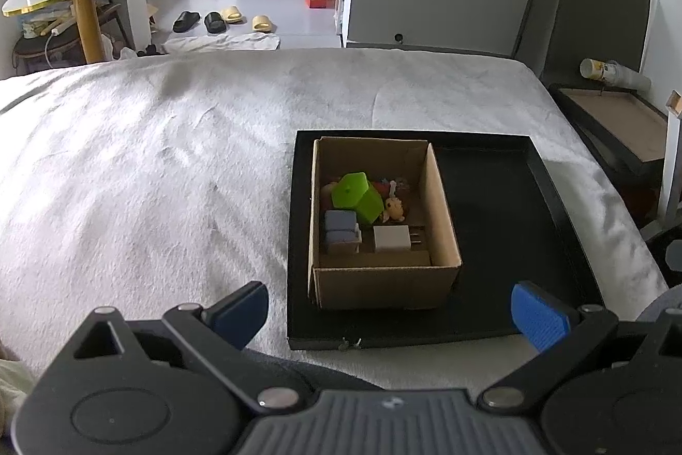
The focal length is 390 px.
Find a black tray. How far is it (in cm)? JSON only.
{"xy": [505, 220], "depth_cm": 56.5}
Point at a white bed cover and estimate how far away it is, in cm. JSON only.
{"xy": [138, 169], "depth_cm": 54.5}
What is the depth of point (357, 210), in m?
0.470
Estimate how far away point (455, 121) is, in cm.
74.4
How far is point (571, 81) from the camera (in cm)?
104.2
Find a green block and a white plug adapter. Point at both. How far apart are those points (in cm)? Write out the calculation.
Green block: pixel (356, 194), depth ≈ 46.9 cm
White plug adapter: pixel (391, 238), depth ≈ 48.4 cm
Offset across the image ≈ 7.0 cm
Depth offset = 48.4 − 46.9 = 1.5 cm
Total distance = √(offset across the image² + depth offset²) = √(7.0² + 1.5²) = 7.2 cm
